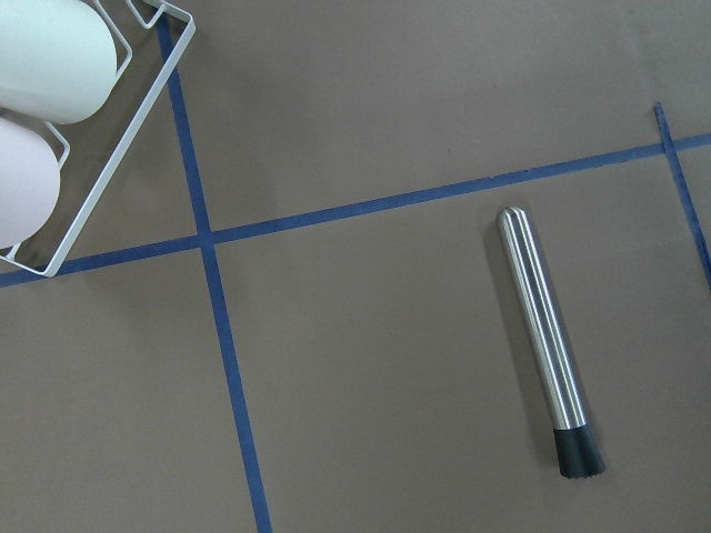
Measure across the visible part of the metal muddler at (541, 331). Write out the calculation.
True size ≈ 20.9 cm
Endpoints: (505, 207), (585, 477)
Size in the image = √((585 − 505)² + (477 − 207)²) = 282 px
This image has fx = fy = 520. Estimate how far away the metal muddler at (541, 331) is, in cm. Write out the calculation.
Distance from the camera = focal length × true size ÷ size in the image = 520 × 20.9 ÷ 282 = 38.5 cm
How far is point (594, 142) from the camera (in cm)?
44.1
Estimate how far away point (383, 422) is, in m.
0.387
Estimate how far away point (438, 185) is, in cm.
41.9
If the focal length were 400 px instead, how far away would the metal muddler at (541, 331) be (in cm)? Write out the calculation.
Distance from the camera = focal length × true size ÷ size in the image = 400 × 20.9 ÷ 282 = 29.6 cm
